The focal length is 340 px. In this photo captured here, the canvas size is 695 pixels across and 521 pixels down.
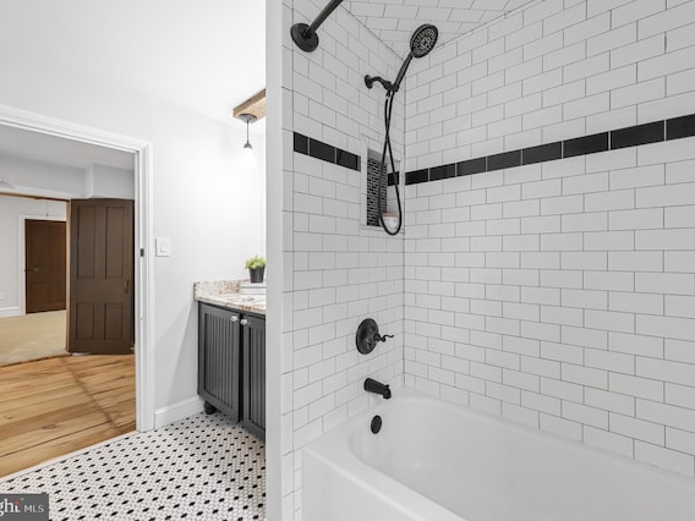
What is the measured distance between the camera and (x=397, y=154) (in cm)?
182

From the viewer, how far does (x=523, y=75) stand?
4.78 ft

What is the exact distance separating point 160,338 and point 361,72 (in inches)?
85.3

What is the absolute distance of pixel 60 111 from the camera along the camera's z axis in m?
2.07

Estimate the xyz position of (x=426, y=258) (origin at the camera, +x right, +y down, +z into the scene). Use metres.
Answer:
(0.42, -0.01, 1.79)

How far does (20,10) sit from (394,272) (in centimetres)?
218

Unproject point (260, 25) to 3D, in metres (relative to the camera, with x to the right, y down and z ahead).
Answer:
(-0.44, -1.18, 1.72)

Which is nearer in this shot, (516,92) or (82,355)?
(516,92)

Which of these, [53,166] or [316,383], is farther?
[53,166]

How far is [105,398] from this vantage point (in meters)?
2.96

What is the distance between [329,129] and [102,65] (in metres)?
1.63

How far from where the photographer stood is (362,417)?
152cm

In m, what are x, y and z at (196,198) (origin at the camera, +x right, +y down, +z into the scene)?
(-1.16, -0.47, 2.65)

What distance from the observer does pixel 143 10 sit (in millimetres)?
1623

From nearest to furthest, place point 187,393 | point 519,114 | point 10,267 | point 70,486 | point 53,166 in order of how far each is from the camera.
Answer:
1. point 519,114
2. point 70,486
3. point 187,393
4. point 53,166
5. point 10,267

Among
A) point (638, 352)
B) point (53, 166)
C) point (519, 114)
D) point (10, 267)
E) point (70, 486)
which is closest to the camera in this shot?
point (638, 352)

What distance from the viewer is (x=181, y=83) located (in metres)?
2.25

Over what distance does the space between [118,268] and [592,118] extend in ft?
16.7

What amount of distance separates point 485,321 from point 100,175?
480cm

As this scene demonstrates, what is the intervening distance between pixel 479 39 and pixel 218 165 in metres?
2.06

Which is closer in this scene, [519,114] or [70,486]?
[519,114]

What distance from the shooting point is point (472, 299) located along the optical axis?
1.62m

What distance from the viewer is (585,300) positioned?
1318 mm
